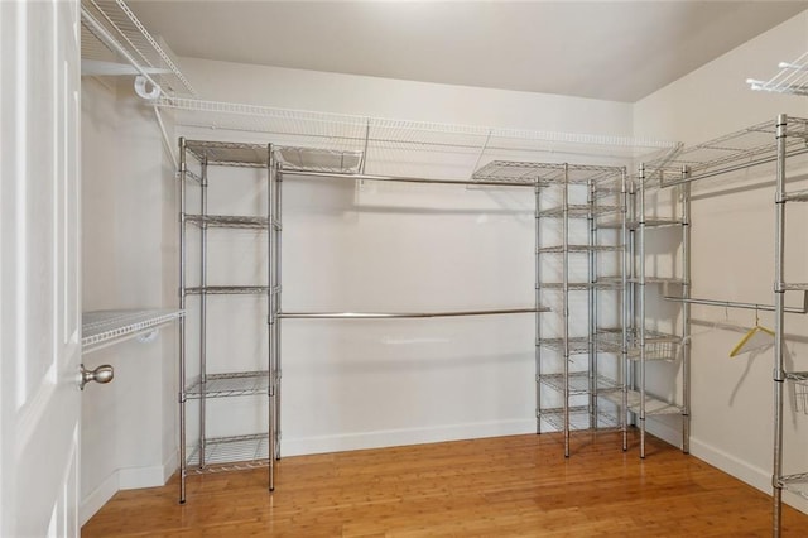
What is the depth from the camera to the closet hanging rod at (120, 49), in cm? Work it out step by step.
Opposite edges: (79, 8), (160, 95)
Actual size across the line of sight ≈ 40.9 cm
Size in pixels = √((160 - 79)² + (95 - 8)²) = 119 px
Focal length ≈ 390 px
Distance = focal length · actual size / size in pixels = 390 · 40.9 / 119 = 134.0 cm
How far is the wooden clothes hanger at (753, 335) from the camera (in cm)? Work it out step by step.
Opposite edges: (757, 312), (729, 356)
Actual size across the line of sight ≈ 27.4 cm
Size in pixels = √((757 - 729)² + (356 - 312)²) = 52 px
Distance = focal length · actual size / size in pixels = 390 · 27.4 / 52 = 205.5 cm
